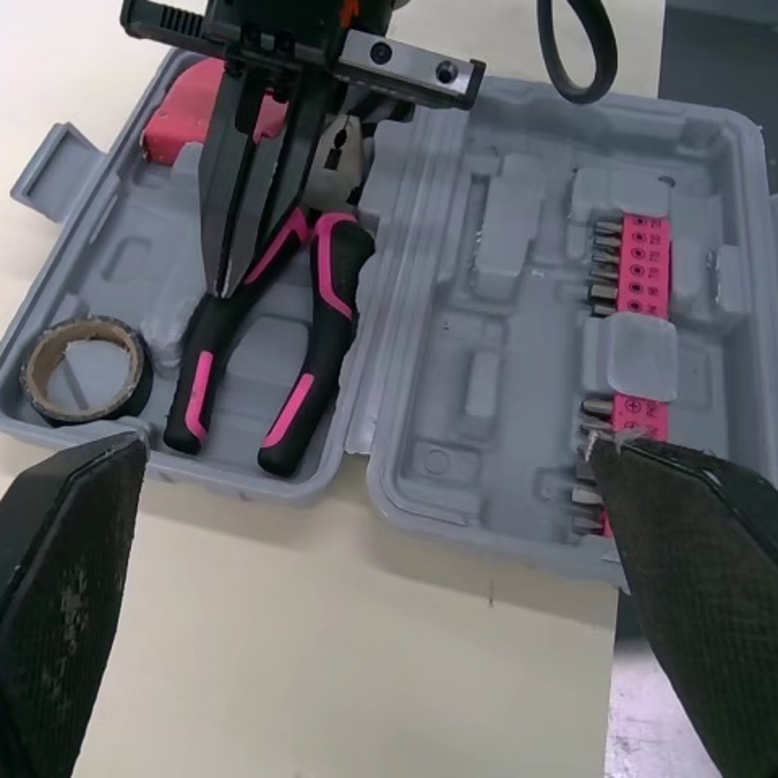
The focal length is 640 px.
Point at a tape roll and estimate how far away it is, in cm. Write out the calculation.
Location: (47, 357)
Edge pixels: (22, 380), (150, 360)
Size in the image = √((150 - 22)² + (380 - 360)²) = 130 px
Actual size ≈ 4.3 cm
Depth = focal length · actual size / size in the image = 640 · 4.3 / 130 = 21.2 cm
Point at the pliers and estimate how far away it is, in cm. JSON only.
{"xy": [339, 250], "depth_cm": 22.7}
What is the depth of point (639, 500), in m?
0.088
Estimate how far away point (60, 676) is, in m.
0.067
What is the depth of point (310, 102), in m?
0.195
